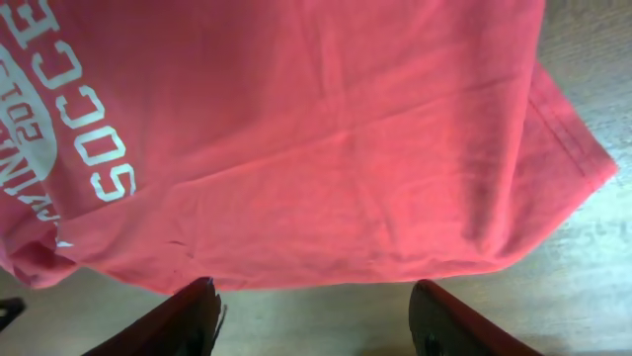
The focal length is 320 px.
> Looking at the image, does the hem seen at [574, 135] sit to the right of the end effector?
yes
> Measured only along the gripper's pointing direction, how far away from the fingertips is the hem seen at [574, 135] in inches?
4.3 inches
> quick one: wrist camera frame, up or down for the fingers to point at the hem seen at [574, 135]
up
